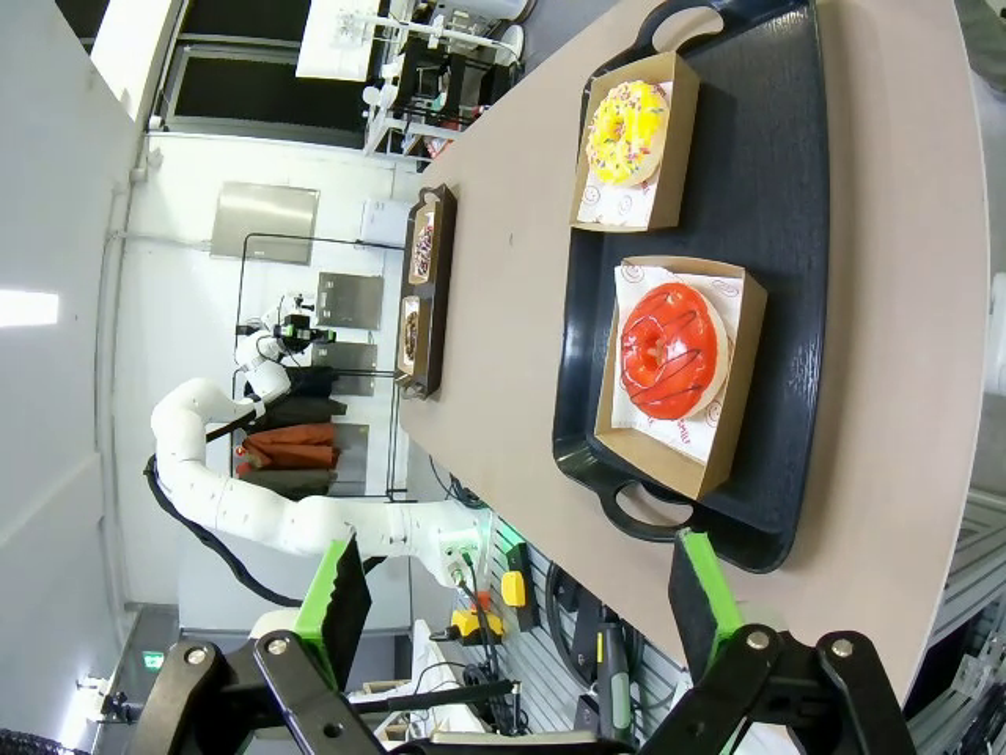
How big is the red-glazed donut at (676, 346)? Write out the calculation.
True size ~ 9.1 cm
Opposite edges: (675, 283), (675, 419)
Apparent size = 419 - 283 = 136 px
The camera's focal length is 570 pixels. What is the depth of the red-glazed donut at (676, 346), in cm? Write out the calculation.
Depth = focal length * true size / apparent size = 570 * 9.1 / 136 = 38.1 cm
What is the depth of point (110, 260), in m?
3.36
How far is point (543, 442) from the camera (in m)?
0.62
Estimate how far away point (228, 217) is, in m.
3.86
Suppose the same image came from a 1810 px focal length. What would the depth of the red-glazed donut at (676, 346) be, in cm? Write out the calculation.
Depth = focal length * true size / apparent size = 1810 * 9.1 / 136 = 121.1 cm
